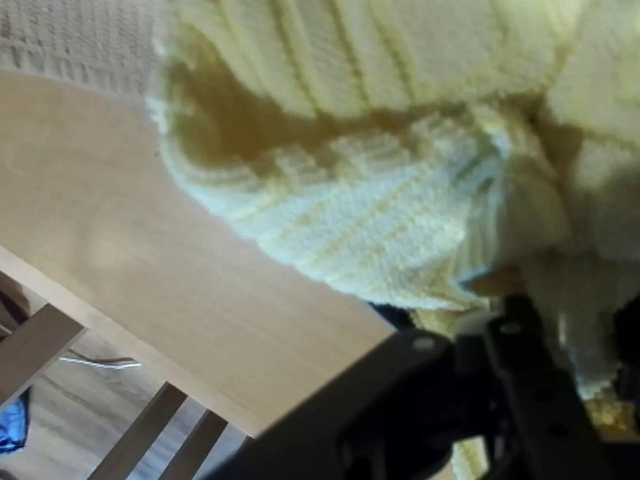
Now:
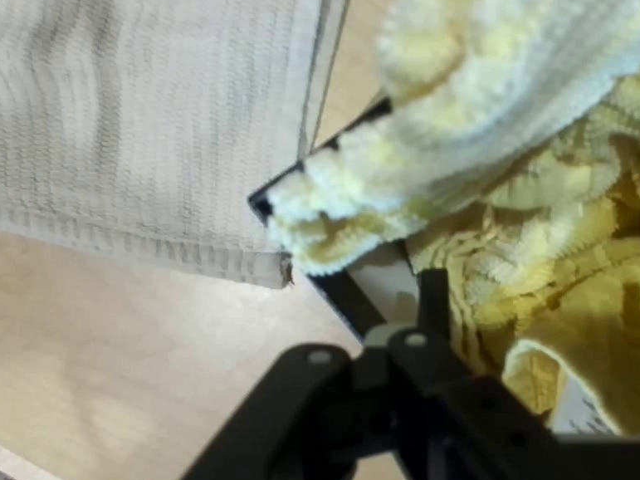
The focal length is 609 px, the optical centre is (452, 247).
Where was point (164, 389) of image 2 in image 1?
[266, 280]
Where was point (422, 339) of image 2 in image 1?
on the gripper
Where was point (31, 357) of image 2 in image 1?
[140, 235]
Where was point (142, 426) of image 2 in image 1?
[240, 312]
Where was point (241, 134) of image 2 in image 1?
hidden
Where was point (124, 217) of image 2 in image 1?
hidden
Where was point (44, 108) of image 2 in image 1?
out of view
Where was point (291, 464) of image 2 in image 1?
on the gripper
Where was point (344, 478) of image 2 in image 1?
on the gripper
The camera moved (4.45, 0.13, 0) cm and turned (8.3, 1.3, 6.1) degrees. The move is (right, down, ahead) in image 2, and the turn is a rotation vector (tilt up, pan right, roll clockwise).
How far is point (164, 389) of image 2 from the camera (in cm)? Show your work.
Match in image 1: (266, 280)
Lens distortion: small
Without the rotation = (266, 280) rotated by (-8.3, -1.3, -6.1) degrees = (256, 391)
Shift in x = 256 − 164 = 92 px
Pixels from centre = 256 − 452 = -196 px
Depth = (focal length × move right − pixels from centre × move ahead) ÷ shift = (609 × 4.45 − (-196) × 0) ÷ 92 = (2710.05 − 0) ÷ 92 = 2710.05 ÷ 92 = 29.5 cm
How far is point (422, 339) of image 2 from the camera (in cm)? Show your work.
Match in image 1: it moves with the camera, so can't triangulate
Depth ≈ 12.3 cm
